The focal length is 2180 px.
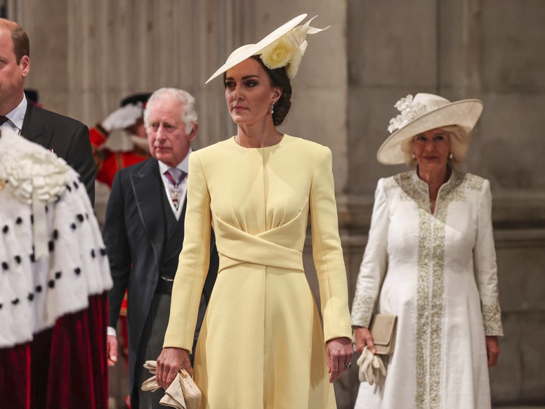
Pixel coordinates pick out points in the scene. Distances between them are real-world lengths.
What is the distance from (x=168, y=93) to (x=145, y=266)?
3.91 feet

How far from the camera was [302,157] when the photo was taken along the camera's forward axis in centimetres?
769

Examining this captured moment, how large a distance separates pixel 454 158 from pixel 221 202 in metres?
3.39

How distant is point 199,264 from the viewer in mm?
7635

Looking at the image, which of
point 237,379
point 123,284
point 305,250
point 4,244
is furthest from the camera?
point 305,250

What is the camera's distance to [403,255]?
34.1 ft

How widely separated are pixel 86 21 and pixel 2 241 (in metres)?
11.1

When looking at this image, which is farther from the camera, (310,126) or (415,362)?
(310,126)

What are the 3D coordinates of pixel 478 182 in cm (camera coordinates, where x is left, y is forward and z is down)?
(-100, 1054, -11)

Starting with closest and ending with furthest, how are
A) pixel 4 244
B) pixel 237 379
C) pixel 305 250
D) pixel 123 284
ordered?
pixel 4 244, pixel 237 379, pixel 123 284, pixel 305 250

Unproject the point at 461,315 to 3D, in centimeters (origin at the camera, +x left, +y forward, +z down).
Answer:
(-89, 1028, 52)

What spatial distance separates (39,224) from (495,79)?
10.6 m

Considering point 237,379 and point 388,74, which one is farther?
point 388,74

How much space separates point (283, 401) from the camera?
7457 millimetres

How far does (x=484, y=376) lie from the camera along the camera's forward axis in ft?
33.7

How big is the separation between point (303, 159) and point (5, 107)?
1067 mm

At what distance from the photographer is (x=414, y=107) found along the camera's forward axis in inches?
422

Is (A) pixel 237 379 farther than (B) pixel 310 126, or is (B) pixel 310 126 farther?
(B) pixel 310 126

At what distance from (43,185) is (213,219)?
2435 mm

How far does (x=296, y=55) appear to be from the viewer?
795 cm

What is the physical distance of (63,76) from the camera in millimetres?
16445

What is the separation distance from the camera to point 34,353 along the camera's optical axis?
538 centimetres

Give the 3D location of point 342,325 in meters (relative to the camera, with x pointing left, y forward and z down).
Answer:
(-0.24, 7.44, 0.41)
